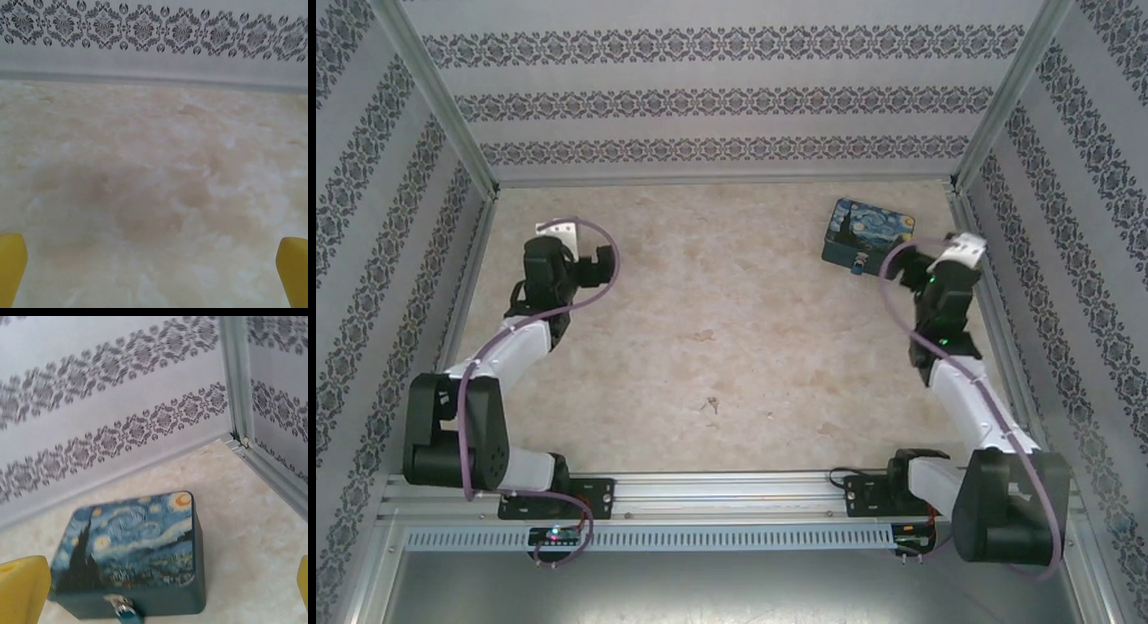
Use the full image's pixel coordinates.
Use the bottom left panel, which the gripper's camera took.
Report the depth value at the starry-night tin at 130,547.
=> 28.9 centimetres.
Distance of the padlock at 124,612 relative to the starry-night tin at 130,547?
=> 7.1 centimetres.
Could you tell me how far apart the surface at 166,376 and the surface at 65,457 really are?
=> 25.0 centimetres.
